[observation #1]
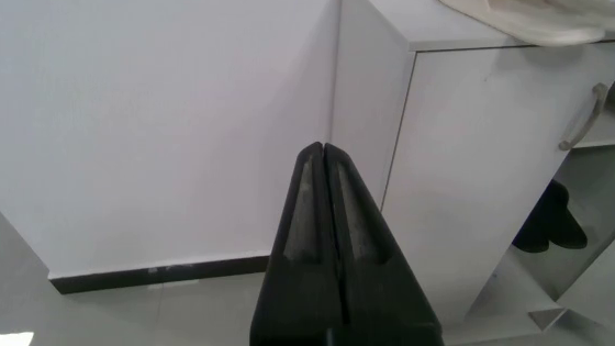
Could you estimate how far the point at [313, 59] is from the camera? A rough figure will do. 511 mm
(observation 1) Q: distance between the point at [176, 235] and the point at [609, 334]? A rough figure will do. 926 mm
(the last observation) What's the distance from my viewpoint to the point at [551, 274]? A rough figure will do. 667 mm
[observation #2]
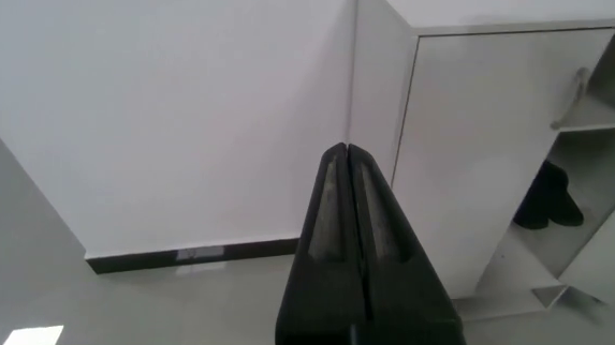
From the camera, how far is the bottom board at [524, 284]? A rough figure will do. 688 mm
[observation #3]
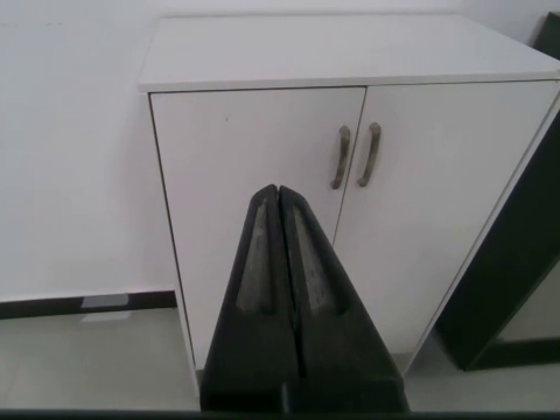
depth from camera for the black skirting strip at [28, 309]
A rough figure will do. 844 mm
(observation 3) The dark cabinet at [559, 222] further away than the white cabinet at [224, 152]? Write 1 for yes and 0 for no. 1
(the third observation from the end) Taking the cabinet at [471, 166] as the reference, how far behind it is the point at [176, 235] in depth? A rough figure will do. 352 mm
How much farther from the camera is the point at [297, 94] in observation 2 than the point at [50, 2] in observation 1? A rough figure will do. 175 mm
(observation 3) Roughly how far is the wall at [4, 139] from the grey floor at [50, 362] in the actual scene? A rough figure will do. 494 mm
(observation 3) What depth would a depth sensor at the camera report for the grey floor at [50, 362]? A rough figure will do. 777 mm
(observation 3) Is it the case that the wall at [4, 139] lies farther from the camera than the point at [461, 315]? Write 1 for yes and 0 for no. 0
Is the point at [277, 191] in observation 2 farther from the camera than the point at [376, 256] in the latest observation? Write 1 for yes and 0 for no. 1
